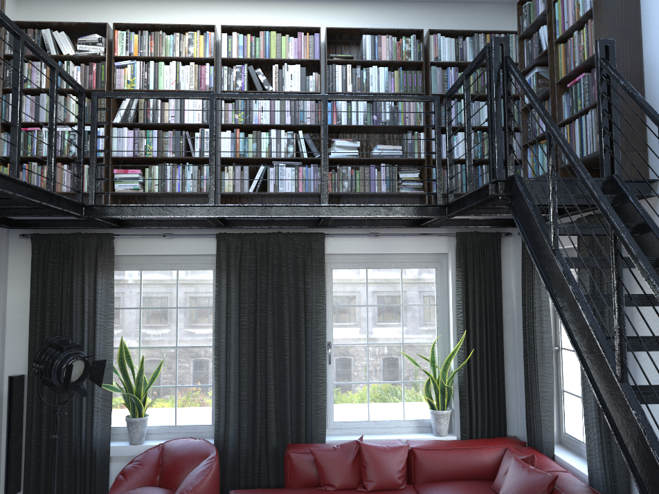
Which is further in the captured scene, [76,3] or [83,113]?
[76,3]

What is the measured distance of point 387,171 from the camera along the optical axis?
523 centimetres

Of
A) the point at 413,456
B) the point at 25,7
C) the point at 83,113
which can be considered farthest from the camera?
the point at 25,7

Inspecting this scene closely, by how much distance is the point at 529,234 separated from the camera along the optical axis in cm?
318

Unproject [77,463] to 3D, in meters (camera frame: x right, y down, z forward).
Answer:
(-2.06, 1.77, 5.06)

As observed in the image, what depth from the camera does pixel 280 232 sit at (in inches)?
209

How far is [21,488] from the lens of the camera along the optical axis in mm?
5153

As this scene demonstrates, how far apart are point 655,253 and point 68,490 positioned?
4.68 meters

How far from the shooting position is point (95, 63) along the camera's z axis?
16.8 ft

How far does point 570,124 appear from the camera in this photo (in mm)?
3959

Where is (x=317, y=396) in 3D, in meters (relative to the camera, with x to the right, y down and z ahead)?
(-0.10, 1.27, 5.23)

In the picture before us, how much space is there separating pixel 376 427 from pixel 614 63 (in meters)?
3.53

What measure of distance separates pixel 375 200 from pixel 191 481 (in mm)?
2717

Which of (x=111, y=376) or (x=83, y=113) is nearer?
(x=83, y=113)

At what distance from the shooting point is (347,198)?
17.9 feet

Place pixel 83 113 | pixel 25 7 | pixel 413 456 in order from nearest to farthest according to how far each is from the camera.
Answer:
pixel 83 113 < pixel 413 456 < pixel 25 7

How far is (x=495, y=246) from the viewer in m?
5.41

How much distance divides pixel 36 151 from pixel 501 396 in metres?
4.42

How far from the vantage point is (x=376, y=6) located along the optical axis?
5.58m

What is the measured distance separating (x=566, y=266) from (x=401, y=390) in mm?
3032

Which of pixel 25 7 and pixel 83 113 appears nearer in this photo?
pixel 83 113

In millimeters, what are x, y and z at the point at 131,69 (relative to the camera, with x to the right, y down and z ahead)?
(-1670, -1495, 5134)

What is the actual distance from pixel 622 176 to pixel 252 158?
2.86 m
